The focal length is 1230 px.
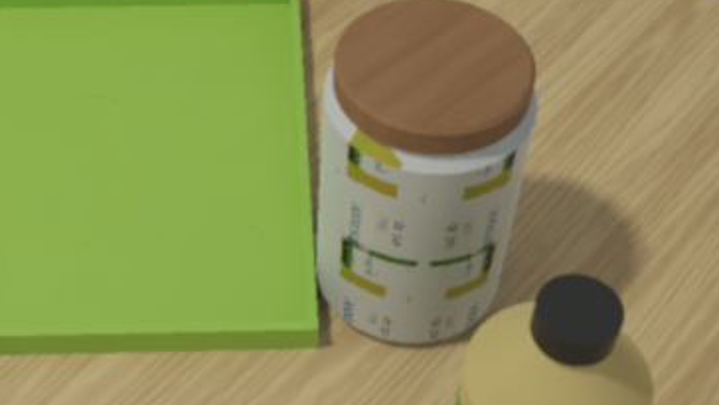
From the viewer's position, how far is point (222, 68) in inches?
27.22

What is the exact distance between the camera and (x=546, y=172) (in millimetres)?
655

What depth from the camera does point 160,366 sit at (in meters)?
0.56

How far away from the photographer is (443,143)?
47.6 centimetres

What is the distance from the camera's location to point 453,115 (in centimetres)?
47.8

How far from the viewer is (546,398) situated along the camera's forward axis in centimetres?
43.1
